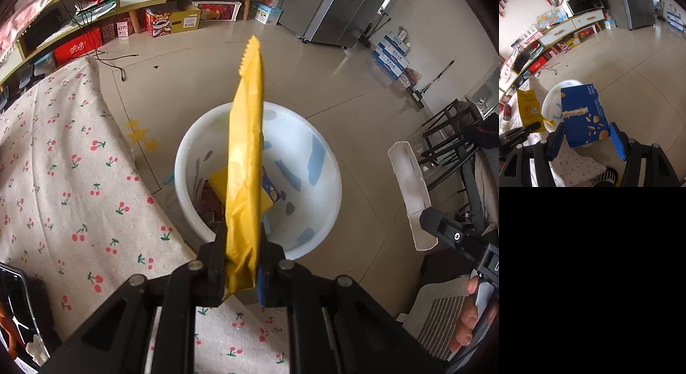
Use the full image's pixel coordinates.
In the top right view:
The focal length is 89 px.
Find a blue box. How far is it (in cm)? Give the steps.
Position in the image: (583, 113)
Opposite edges: (563, 118), (602, 109)
Span in pixels = sqrt((602 - 563)^2 + (118 - 109)^2) = 40 px
Actual span: about 5.6 cm
Distance = focal length * actual span / span in pixels = 89 * 5.6 / 40 = 12.5 cm
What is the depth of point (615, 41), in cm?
82.5
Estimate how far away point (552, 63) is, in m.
1.02
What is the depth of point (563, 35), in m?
0.87
